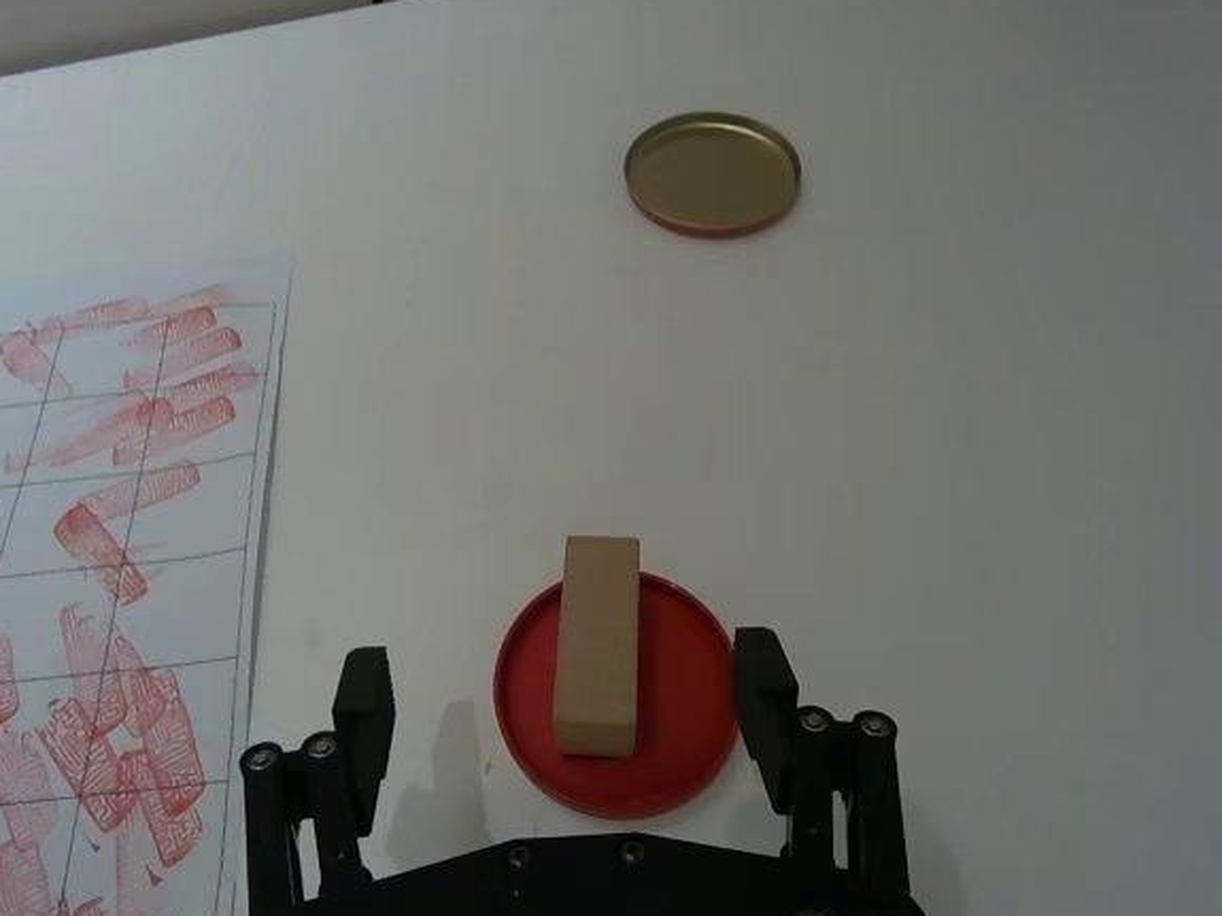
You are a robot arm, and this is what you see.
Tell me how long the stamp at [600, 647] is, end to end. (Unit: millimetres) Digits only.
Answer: 52
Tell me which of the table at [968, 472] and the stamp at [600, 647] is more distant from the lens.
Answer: table
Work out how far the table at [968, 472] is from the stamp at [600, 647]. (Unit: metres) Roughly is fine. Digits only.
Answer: 0.13
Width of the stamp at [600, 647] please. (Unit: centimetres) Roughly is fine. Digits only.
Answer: 2
